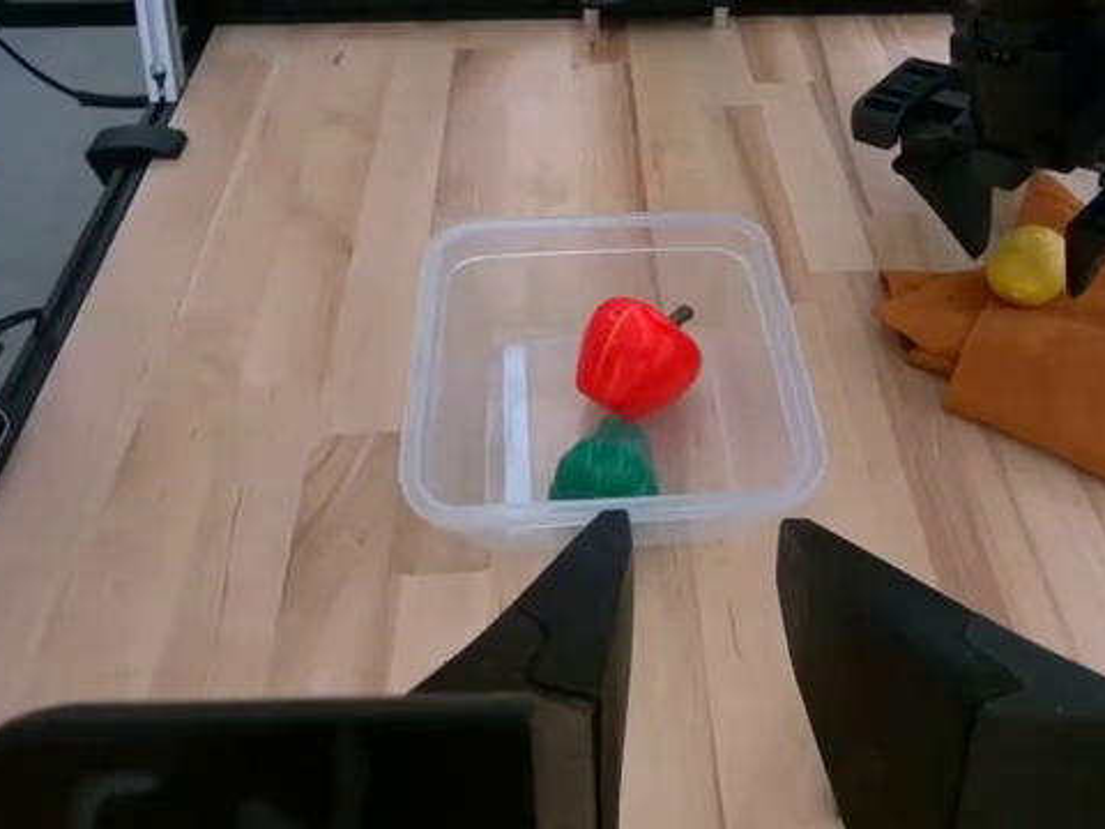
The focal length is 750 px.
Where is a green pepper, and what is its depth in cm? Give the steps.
Pixel: (601, 470)
Edge pixels: (561, 460), (650, 455)
Span in the image = √((650 − 561)² + (460 − 455)²) = 89 px
Physical span ≈ 3.9 cm
Depth = focal length × physical span / span in the image = 750 × 3.9 / 89 = 32.9 cm
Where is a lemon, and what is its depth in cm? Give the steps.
Pixel: (1027, 263)
Edge pixels: (1025, 226), (1025, 305)
Span in the image = 305 − 226 = 79 px
Physical span ≈ 4.6 cm
Depth = focal length × physical span / span in the image = 750 × 4.6 / 79 = 43.7 cm
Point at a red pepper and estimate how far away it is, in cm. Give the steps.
Pixel: (638, 348)
Edge pixels: (580, 350), (698, 369)
Span in the image = √((698 − 580)² + (369 − 350)²) = 120 px
Physical span ≈ 5.9 cm
Depth = focal length × physical span / span in the image = 750 × 5.9 / 120 = 36.9 cm
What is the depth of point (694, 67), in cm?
58.5
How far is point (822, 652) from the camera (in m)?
0.089
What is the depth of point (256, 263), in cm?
44.9
